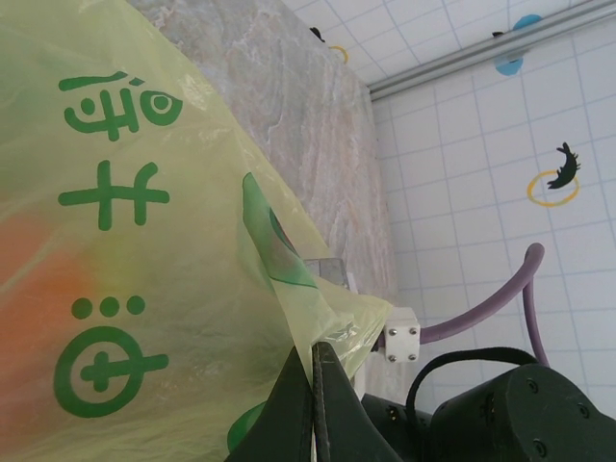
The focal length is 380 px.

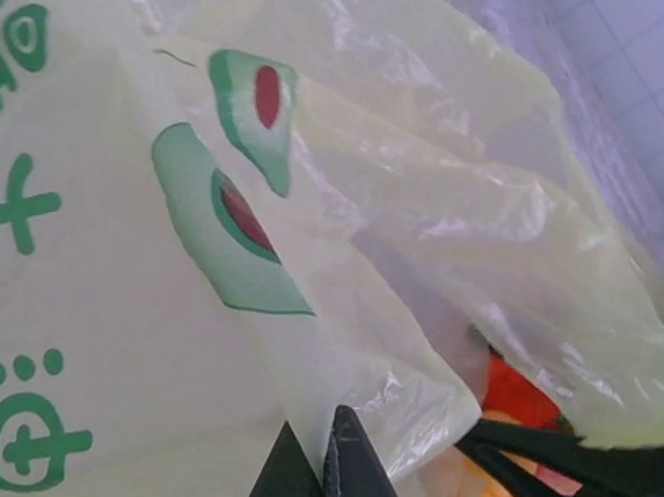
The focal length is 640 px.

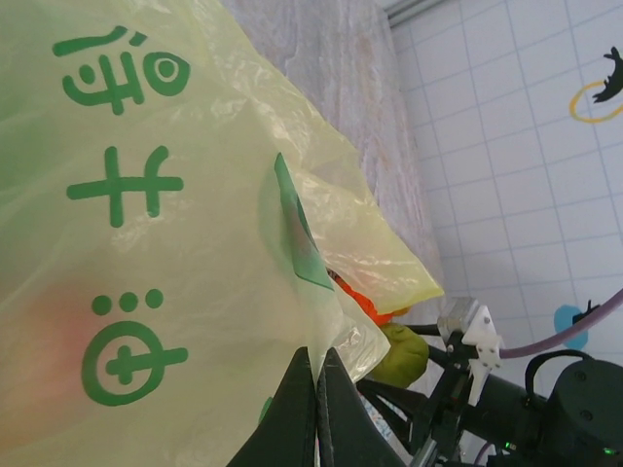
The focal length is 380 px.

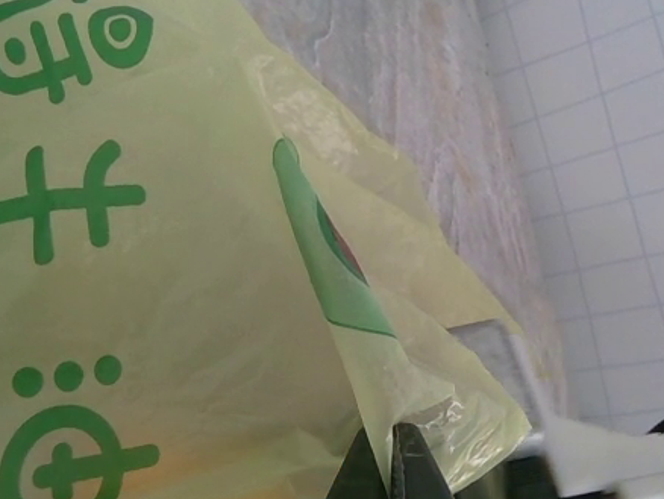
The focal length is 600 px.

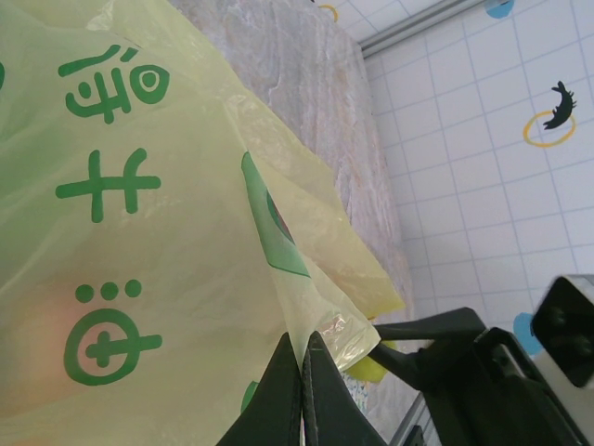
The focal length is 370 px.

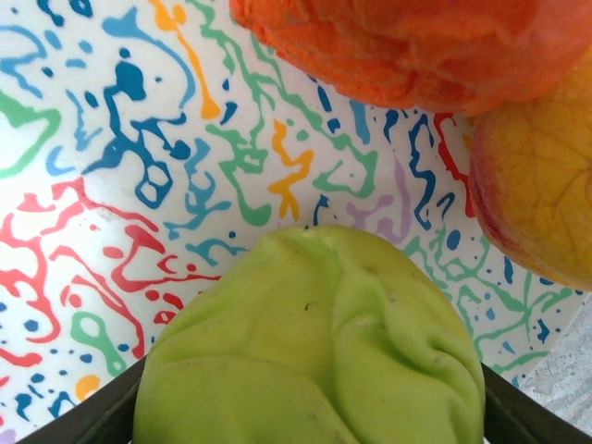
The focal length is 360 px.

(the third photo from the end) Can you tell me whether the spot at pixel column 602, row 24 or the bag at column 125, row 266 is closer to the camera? the bag at column 125, row 266
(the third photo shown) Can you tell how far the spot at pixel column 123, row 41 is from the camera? roughly 7.9 inches
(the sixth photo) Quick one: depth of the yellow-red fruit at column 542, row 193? roughly 2.4 inches
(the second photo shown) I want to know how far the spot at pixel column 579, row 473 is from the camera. roughly 9.7 inches
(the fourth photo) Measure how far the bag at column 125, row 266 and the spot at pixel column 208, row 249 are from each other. roughly 1.0 inches
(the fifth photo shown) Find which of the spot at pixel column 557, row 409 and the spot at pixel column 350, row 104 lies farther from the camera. the spot at pixel column 350, row 104
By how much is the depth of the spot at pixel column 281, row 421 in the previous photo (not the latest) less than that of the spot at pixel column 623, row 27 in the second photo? 27.8 inches
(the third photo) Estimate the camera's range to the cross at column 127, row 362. roughly 6.6 inches
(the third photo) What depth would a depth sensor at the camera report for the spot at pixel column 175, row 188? roughly 7.7 inches
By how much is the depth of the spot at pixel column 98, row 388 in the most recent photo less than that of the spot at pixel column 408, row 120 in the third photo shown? 24.5 inches
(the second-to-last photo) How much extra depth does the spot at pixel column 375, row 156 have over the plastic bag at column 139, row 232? roughly 20.0 inches
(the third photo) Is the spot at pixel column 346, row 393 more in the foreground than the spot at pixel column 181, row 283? yep
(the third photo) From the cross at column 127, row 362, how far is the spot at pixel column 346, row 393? roughly 5.3 inches
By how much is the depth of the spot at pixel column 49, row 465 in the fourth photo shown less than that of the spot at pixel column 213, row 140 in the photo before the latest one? 1.5 inches
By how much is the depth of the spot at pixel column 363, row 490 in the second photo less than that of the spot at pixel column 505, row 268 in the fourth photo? 22.4 inches
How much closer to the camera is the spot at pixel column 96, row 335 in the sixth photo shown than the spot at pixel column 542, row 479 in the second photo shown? 7.3 inches
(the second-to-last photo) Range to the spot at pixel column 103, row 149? roughly 7.8 inches
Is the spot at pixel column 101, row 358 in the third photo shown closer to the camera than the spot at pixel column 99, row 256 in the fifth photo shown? yep
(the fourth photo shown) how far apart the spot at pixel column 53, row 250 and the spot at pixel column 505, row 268 roughly 20.7 inches
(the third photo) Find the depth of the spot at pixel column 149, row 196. roughly 7.2 inches
